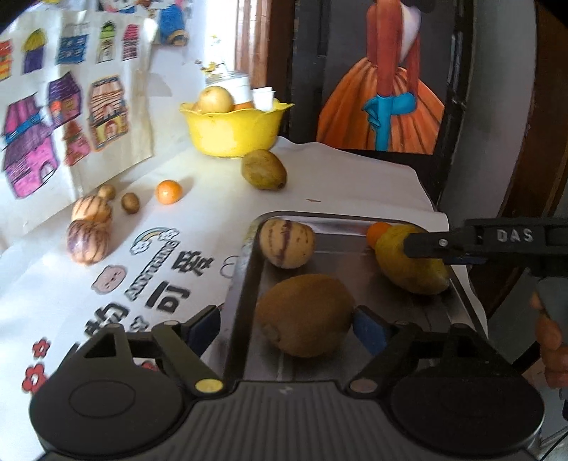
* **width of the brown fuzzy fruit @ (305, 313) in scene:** 5.9 centimetres.
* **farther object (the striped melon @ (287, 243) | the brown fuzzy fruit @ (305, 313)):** The striped melon.
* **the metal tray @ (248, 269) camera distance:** 21.3 centimetres.
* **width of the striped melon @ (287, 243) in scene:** 4.7 centimetres.
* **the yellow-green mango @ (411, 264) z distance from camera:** 18.6 centimetres.
